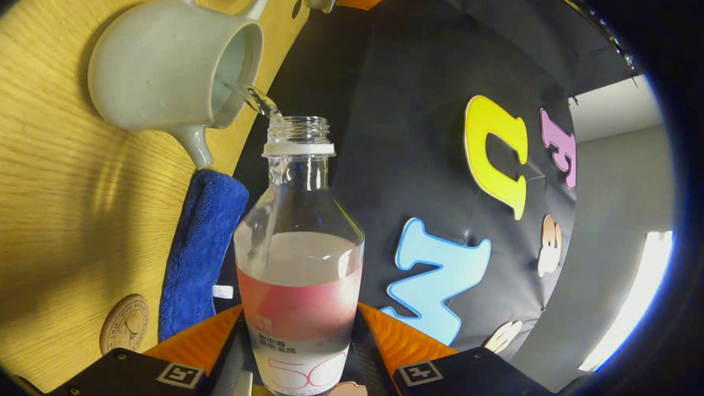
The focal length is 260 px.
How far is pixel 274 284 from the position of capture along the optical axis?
82 millimetres

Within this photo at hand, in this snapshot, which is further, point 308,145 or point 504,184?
point 504,184

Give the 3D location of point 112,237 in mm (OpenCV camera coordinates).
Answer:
(-159, 32, 107)

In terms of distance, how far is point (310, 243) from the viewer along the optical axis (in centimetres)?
8.7

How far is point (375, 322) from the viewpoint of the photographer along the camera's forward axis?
112 millimetres

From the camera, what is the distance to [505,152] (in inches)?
24.41

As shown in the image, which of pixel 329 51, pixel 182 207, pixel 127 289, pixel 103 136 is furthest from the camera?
pixel 329 51

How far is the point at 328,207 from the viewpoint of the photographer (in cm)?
9.7

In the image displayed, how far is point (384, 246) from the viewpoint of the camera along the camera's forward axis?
505 mm

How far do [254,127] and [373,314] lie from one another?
46.7 centimetres

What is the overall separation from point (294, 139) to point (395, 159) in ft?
1.515

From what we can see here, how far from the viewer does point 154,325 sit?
18.8 centimetres

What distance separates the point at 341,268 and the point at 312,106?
1.620 feet

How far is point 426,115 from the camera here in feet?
1.845

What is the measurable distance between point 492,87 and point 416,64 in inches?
11.03

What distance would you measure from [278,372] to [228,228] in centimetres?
28.9

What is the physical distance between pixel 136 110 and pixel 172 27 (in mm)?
43

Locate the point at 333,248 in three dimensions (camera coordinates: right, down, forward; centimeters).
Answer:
(-0.6, 2.1, 9.0)

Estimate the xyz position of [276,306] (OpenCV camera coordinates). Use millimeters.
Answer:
(-27, 48, 84)

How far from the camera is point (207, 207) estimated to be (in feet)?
0.767

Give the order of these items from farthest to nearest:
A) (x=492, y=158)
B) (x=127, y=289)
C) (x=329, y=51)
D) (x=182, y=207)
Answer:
(x=492, y=158) > (x=329, y=51) > (x=182, y=207) > (x=127, y=289)

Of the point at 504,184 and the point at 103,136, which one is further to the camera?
the point at 504,184
